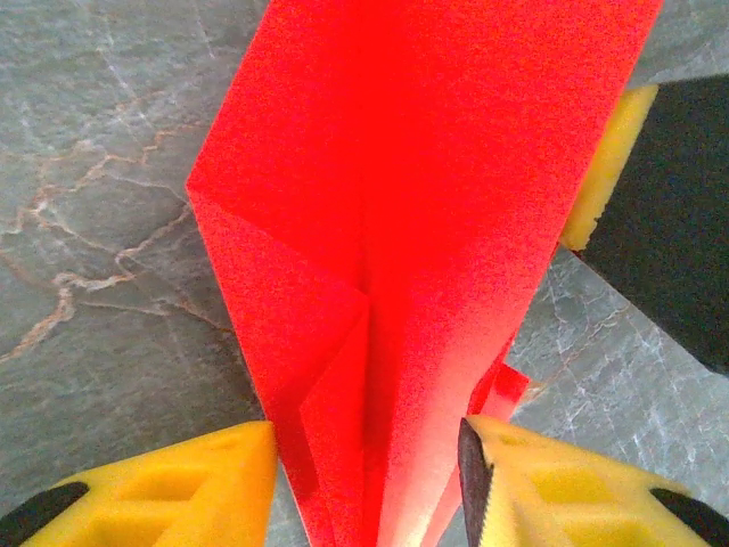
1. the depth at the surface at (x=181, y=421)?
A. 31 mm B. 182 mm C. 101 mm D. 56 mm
C
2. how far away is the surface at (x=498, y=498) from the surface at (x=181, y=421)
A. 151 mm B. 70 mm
B
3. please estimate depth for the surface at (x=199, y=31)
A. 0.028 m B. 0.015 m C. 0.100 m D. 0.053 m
C
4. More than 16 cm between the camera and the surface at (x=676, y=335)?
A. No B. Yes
A
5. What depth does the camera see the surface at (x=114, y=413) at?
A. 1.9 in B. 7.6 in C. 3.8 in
C
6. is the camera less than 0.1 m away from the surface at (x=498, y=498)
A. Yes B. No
A
